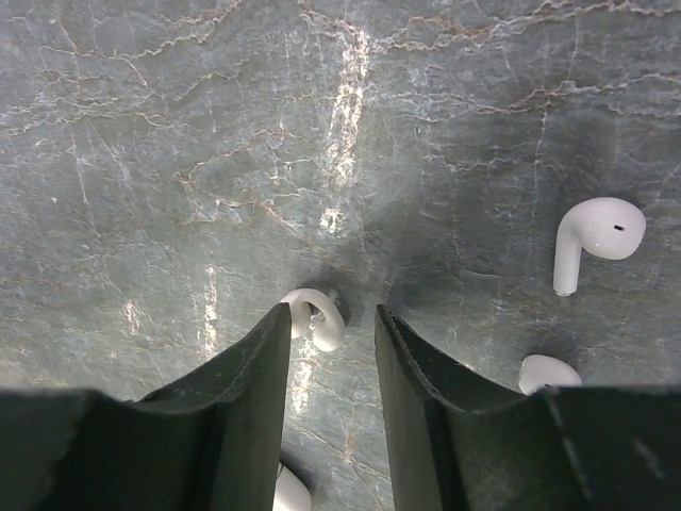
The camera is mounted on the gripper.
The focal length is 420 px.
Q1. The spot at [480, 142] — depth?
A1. Roughly 11.5 centimeters.

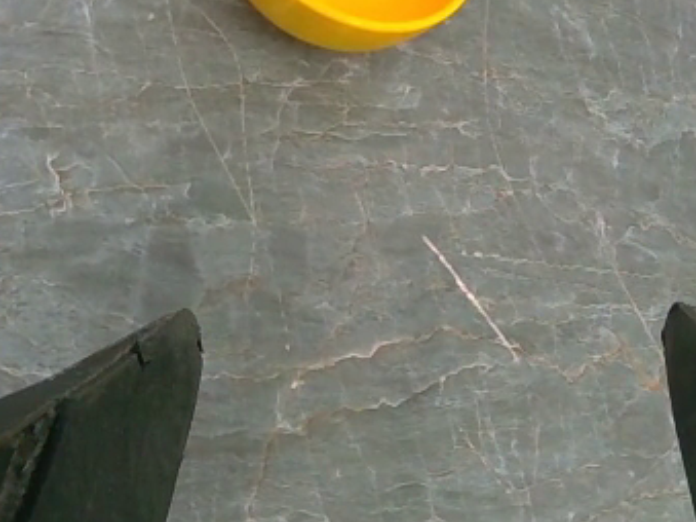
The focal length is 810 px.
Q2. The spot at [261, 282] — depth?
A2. Roughly 31.8 centimeters.

